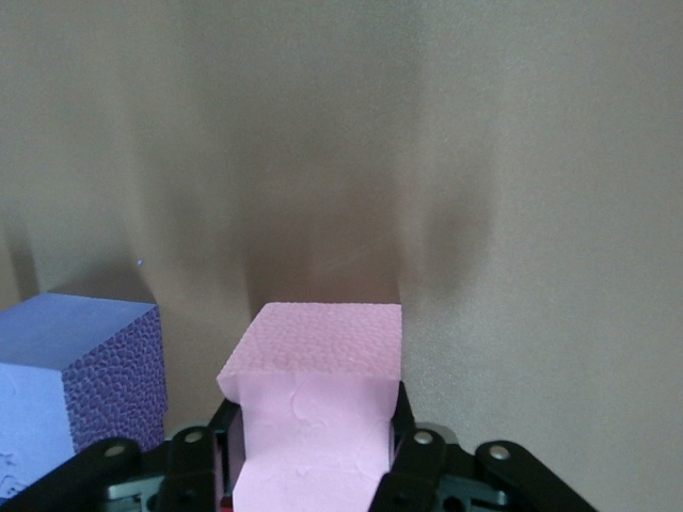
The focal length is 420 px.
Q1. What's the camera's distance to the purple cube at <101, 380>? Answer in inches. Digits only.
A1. 6.2

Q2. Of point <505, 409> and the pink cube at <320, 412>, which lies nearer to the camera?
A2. pink cube at <320, 412>

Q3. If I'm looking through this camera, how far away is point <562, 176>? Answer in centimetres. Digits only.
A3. 15.4

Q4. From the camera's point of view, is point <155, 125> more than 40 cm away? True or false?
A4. False.

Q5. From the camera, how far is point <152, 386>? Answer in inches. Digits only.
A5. 7.6

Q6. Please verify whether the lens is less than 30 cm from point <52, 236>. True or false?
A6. True.

